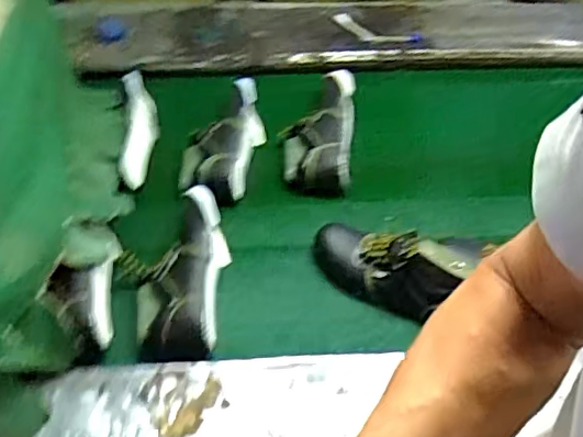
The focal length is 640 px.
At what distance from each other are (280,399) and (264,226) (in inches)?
14.69

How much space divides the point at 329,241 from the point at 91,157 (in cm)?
43.7

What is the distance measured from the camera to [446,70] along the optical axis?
143.8cm

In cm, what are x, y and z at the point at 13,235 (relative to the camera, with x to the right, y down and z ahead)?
(-38.2, 2.3, 86.1)

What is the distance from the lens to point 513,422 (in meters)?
0.404

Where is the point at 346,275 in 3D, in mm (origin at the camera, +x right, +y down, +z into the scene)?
(89, 92, 1042)

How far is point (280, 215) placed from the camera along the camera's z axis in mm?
1172

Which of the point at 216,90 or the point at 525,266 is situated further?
the point at 216,90

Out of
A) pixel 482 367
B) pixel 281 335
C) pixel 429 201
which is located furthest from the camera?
pixel 429 201

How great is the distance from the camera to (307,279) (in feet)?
3.563

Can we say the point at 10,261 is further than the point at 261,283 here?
No

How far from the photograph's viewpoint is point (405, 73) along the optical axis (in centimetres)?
140.3

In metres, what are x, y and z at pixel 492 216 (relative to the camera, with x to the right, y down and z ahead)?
(0.380, -0.003, 1.223)

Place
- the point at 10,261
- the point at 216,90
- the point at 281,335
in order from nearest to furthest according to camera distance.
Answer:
the point at 10,261
the point at 281,335
the point at 216,90

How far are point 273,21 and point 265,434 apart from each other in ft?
3.290

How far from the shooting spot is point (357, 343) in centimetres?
99.5

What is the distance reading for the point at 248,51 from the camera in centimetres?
145.9

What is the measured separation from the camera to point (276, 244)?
3.726 ft

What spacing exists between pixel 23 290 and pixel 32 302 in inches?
0.85

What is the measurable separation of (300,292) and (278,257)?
8.4 centimetres

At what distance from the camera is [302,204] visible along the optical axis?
1.180 metres

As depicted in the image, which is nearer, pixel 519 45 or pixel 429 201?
pixel 429 201

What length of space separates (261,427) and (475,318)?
0.506 meters
